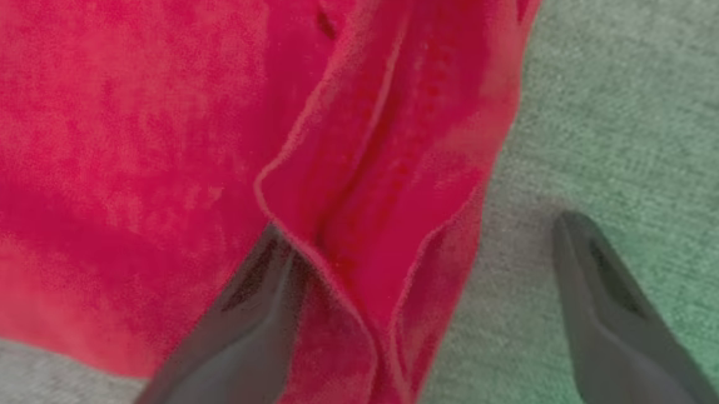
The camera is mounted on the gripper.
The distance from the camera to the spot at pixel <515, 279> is 10.1 centimetres.
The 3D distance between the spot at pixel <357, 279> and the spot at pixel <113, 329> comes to 3.9 centimetres.
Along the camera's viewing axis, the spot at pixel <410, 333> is 9.5 centimetres out.
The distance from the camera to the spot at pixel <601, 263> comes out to 9.2 centimetres.
